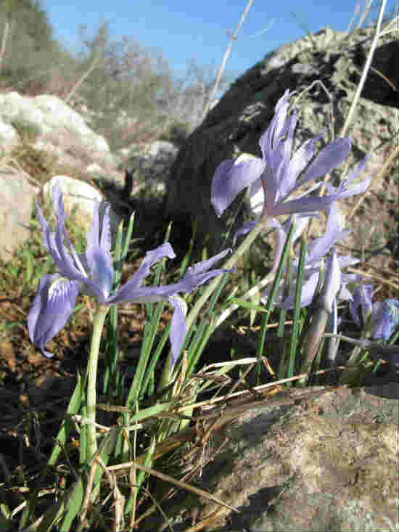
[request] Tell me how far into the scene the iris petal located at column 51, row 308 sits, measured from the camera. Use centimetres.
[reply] 24.3 cm
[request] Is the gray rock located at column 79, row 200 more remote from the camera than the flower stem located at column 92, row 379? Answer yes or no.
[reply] yes
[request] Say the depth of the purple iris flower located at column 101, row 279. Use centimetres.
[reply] 26.5 cm
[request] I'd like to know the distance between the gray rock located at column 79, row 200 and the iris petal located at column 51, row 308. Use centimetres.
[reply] 58.5 cm
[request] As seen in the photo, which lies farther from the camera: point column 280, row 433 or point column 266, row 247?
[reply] point column 266, row 247
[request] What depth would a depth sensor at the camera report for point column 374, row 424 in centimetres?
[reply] 30.8 cm
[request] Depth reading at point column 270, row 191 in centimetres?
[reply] 29.9 cm
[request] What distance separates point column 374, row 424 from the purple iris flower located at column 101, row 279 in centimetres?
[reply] 14.7 cm
